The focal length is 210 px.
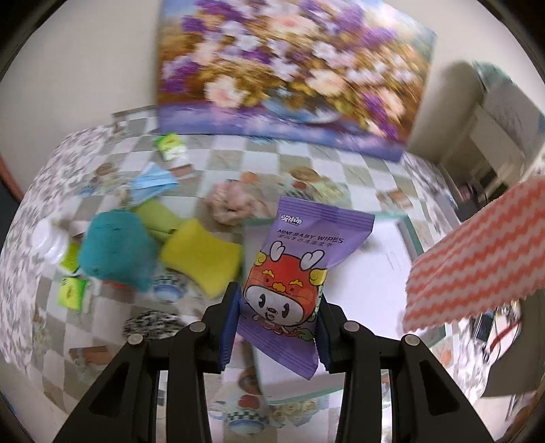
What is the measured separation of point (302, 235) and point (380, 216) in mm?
266

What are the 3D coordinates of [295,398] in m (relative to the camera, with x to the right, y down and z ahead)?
(0.026, 0.182, 0.179)

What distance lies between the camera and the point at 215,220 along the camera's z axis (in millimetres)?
304

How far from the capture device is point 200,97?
0.343 m

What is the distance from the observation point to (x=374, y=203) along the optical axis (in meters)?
0.361

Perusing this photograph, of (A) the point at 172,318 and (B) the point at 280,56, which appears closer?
(A) the point at 172,318

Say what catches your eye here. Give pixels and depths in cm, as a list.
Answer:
- green sponge (160, 215): 27.9 cm
- yellow sponge (201, 256): 24.2 cm
- white tray (414, 239): 30.7 cm
- teal plush (116, 249): 17.4 cm
- blue mask (153, 184): 28.6 cm
- checked table (341, 160): 40.7 cm

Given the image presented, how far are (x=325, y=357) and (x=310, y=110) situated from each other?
430mm

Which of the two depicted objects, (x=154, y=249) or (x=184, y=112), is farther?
(x=184, y=112)

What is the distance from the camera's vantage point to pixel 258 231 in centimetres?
28.9

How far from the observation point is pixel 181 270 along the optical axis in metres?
0.237

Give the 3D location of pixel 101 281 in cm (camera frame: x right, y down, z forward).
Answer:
(-25.3, 7.1, 23.0)

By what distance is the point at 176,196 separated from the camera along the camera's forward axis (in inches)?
12.50

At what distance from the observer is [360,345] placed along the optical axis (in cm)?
6.4

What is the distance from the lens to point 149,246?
0.761ft

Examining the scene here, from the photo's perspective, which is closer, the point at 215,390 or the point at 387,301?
the point at 215,390

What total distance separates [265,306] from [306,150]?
379 millimetres

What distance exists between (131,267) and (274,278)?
6.70 inches
